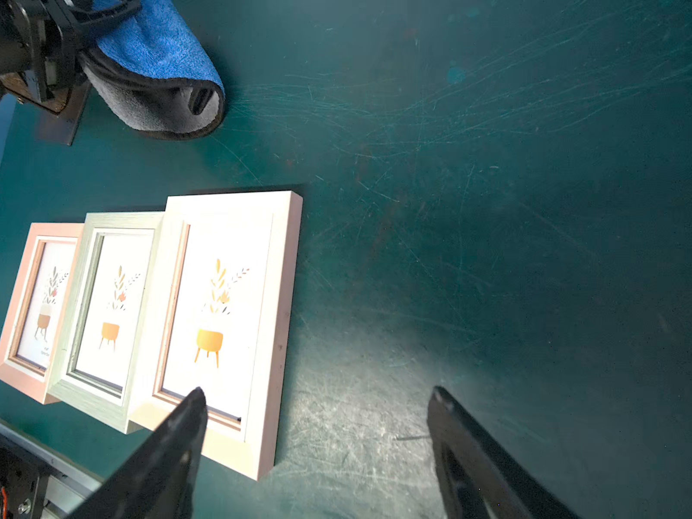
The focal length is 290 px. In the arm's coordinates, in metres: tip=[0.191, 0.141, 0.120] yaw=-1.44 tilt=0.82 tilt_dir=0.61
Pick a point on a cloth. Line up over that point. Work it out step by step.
Cloth: at (161, 49)
Where the gripper would land: (384, 372)
Gap right in the picture ≈ -0.169 m
Gap up in the picture ≈ 0.249 m
Picture right, in the arm's axes = (cos(yaw), sin(yaw)) = (cos(-1.44), sin(-1.44)) = (0.130, -0.991)
Picture up, in the arm's axes = (-sin(yaw), cos(yaw)) = (0.991, 0.130)
Move = gap right × picture right + gap up × picture up = -0.169 × (0.130, -0.991) + 0.249 × (0.991, 0.130) = (0.225, 0.200) m
New position = tip + move = (0.191, 0.141) + (0.225, 0.200) = (0.416, 0.341) m
Distance to move = √(0.225² + 0.200²) = 0.301 m
Lined up already (within 0.02 m)? 0.301 ≥ 0.02, so no
